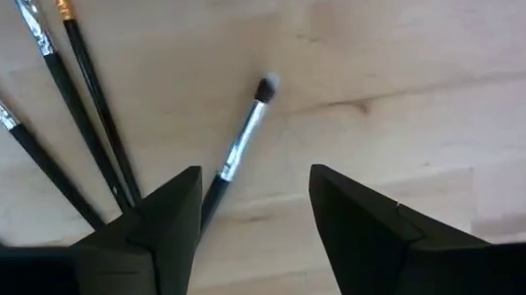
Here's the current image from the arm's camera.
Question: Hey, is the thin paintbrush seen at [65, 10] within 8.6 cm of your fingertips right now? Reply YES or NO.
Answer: NO

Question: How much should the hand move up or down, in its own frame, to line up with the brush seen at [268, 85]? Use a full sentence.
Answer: Aligning the fingers with the brush seen at [268, 85], as seen in the wrist camera, takes a vertical move of 2.3 cm up.

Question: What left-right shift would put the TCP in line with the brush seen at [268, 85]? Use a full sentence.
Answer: The off-center distance of the brush seen at [268, 85] from the gripper centerline is 0.5 cm to the right.

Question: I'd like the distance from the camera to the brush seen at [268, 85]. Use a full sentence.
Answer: The brush seen at [268, 85] is at a depth of 14.2 cm.

